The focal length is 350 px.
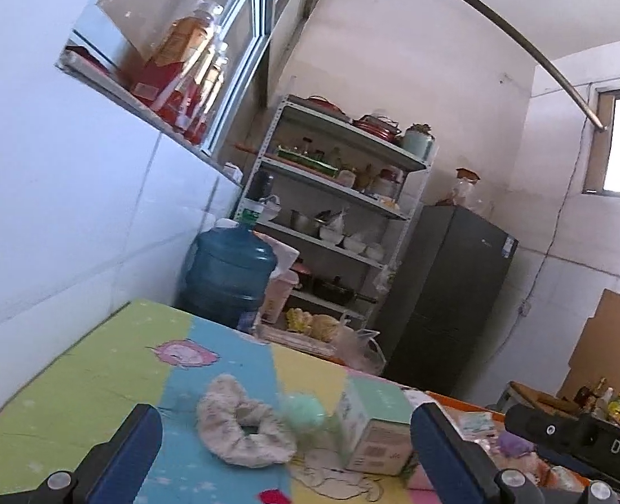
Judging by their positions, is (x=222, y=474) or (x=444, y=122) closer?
(x=222, y=474)

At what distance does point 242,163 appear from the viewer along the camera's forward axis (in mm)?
2060

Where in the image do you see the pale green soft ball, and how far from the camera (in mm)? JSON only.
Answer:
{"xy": [303, 410], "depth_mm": 298}

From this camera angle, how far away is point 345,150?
2.37 metres

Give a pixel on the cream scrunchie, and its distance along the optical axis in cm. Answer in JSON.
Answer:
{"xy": [244, 433], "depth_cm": 27.0}

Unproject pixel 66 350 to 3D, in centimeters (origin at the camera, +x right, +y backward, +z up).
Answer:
(-26.0, -29.2, -9.6)

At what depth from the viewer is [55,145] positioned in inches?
7.75

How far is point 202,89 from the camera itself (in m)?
0.49

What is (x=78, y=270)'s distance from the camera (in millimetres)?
298

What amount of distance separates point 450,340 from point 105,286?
6.950 ft

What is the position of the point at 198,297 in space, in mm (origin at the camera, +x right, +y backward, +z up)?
(-341, -1018, -134)

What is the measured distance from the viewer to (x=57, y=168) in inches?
8.28

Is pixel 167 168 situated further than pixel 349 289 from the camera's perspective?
No

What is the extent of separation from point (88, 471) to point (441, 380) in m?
2.40

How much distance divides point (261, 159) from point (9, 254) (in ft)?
6.05

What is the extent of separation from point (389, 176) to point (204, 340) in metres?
2.13

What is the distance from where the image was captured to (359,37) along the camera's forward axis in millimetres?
2299

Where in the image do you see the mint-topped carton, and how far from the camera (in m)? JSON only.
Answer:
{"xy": [377, 427], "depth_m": 0.281}

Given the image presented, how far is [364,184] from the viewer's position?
7.860 ft
